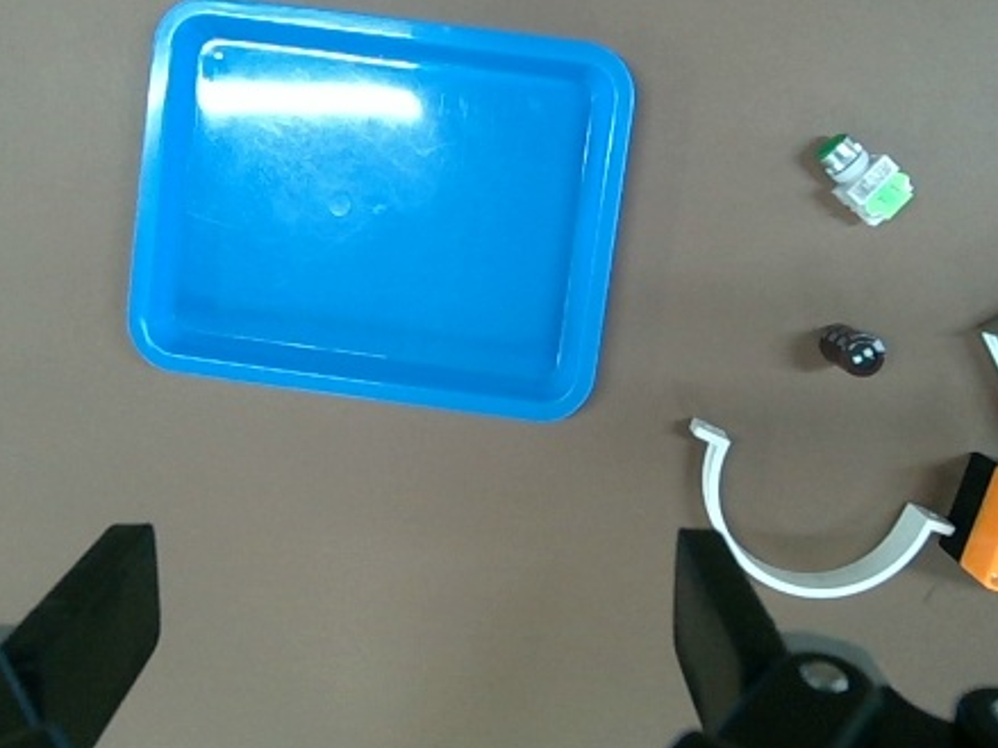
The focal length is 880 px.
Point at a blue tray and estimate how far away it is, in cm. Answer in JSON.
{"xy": [380, 203], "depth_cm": 63.7}
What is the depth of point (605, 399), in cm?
64.5
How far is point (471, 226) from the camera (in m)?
0.636
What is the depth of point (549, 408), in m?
0.617
